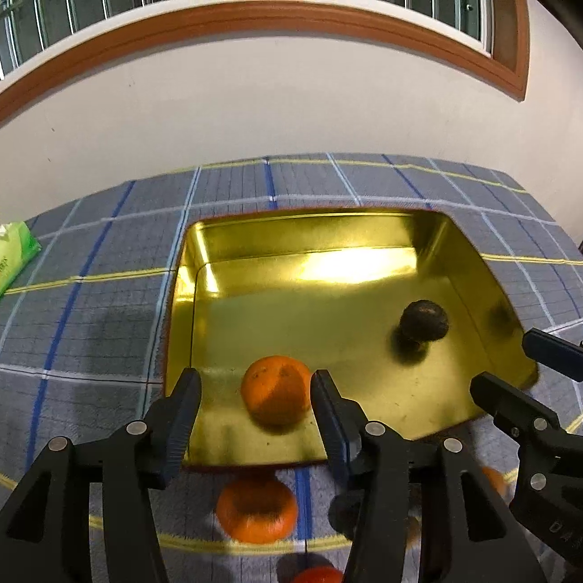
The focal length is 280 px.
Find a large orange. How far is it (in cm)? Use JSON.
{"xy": [276, 383], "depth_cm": 14.1}
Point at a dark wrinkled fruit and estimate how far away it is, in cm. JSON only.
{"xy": [423, 322], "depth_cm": 16.3}
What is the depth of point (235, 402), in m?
0.169
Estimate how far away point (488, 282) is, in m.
0.160
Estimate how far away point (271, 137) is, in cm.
47.5
